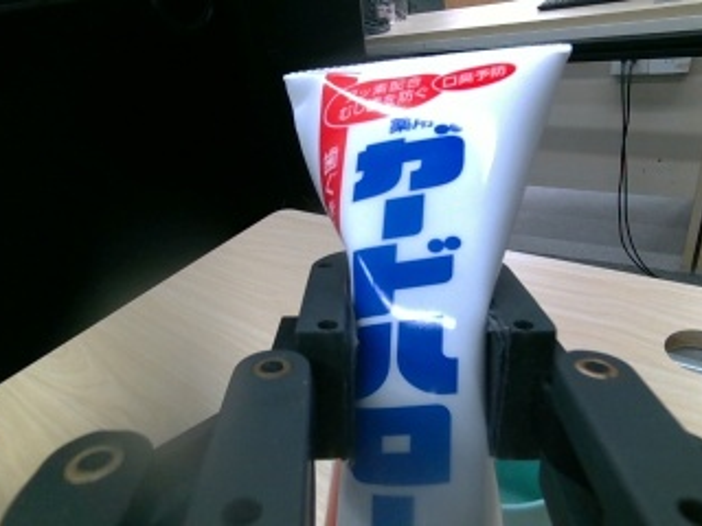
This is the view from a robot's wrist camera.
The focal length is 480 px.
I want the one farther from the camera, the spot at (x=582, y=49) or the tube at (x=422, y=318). The spot at (x=582, y=49)
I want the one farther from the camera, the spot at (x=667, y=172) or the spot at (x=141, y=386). The spot at (x=667, y=172)
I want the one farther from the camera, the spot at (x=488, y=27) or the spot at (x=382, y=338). The spot at (x=488, y=27)
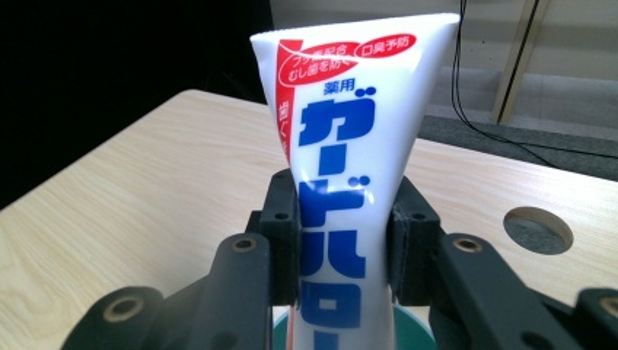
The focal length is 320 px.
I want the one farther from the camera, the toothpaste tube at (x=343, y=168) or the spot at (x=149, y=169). The spot at (x=149, y=169)
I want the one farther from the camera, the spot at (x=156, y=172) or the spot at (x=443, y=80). The spot at (x=443, y=80)
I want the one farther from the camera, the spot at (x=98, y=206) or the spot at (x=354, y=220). The spot at (x=98, y=206)
